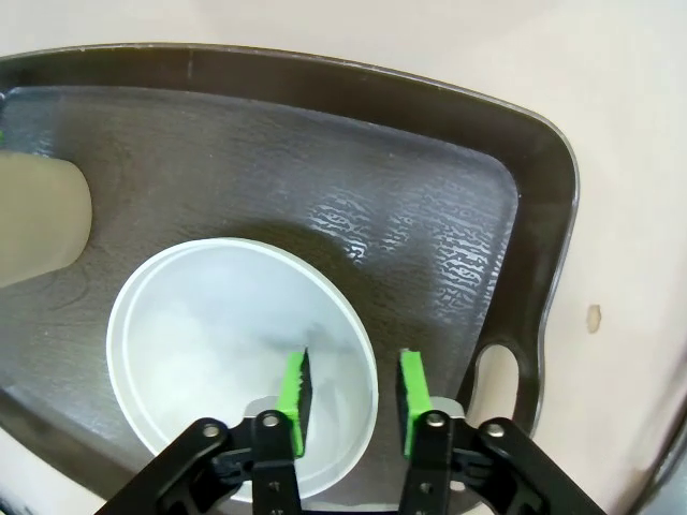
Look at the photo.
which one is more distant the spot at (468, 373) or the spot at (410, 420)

The spot at (468, 373) is farther.

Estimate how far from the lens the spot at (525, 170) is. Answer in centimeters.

Roughly 16.0 centimeters.

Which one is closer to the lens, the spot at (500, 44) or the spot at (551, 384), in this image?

the spot at (500, 44)

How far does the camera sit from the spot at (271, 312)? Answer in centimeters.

The camera is 16.6 centimeters from the spot at (271, 312).

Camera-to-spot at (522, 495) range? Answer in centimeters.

About 7.5 centimeters from the camera.

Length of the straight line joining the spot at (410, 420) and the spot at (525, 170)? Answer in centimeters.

I'd say 12.0 centimeters.

